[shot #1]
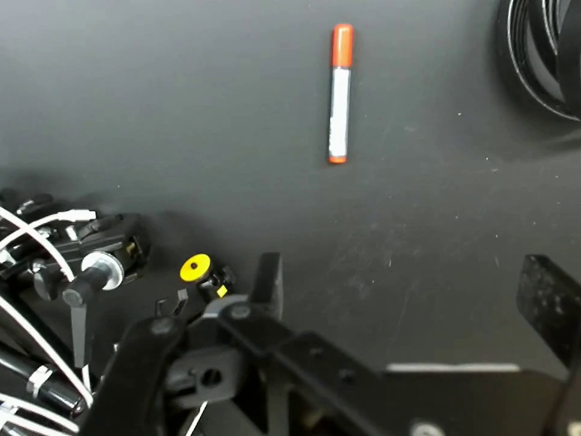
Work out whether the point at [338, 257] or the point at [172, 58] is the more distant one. The point at [338, 257]
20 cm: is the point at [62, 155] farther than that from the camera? Yes
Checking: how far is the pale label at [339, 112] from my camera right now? Around 43 cm
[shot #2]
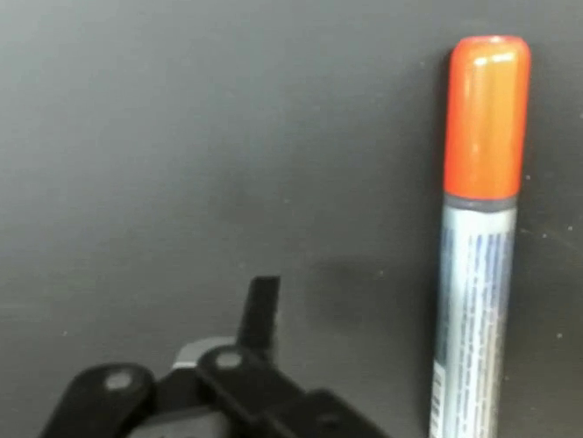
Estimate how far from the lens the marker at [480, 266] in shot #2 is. Around 16 cm
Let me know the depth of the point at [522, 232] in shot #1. Around 50 cm
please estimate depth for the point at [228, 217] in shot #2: Around 17 cm
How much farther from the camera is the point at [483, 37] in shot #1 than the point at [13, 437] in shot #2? 22 cm
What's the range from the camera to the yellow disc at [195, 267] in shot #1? Around 47 cm
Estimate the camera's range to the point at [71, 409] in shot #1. Around 44 cm
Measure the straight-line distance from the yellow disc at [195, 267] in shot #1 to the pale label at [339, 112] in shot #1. Around 22 cm
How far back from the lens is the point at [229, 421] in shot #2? Around 11 cm
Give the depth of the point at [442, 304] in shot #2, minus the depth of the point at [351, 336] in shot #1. -37 cm
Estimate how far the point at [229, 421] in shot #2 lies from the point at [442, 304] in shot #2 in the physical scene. Around 8 cm
